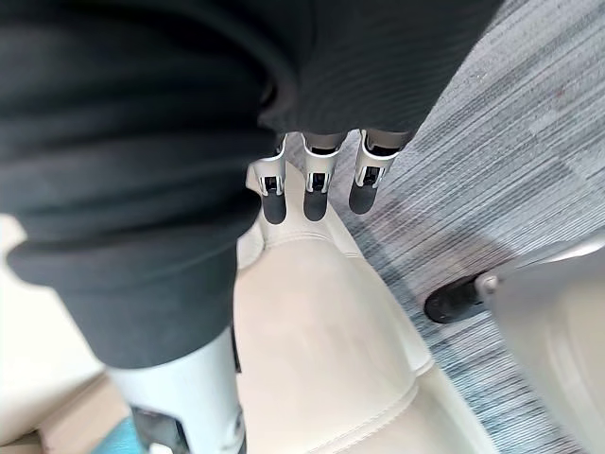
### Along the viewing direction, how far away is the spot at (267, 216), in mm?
175mm

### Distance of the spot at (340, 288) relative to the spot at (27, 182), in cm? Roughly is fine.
30cm

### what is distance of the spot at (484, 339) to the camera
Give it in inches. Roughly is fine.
20in

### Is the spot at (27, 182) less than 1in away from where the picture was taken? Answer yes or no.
no

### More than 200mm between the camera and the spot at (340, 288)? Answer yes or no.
yes

